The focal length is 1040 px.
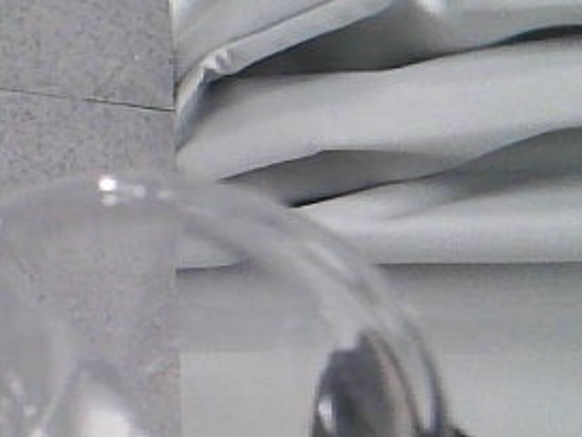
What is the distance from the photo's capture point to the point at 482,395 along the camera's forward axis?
0.557 metres

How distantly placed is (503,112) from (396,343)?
312mm

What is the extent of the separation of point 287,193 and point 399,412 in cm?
45.4

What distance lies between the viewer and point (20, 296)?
0.108 metres

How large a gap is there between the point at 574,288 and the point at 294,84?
0.566 feet

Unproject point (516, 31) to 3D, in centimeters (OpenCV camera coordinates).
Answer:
(10.3, -8.7, 50.1)

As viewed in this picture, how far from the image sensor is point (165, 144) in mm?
548

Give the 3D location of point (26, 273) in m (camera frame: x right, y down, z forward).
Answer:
(-0.028, 0.006, 0.108)

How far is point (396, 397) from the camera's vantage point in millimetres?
104

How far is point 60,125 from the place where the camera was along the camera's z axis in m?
0.439

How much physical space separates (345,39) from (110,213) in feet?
1.317

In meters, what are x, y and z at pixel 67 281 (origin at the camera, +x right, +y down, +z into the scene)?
(-0.025, 0.007, 0.115)

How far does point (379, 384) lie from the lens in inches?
4.21

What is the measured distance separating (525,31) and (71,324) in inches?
16.85

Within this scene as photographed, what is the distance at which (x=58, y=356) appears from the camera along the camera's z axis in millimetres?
116

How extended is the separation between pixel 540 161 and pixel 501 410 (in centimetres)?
12.8

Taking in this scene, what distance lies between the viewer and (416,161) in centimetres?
52.7

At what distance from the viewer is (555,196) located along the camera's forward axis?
51.4cm
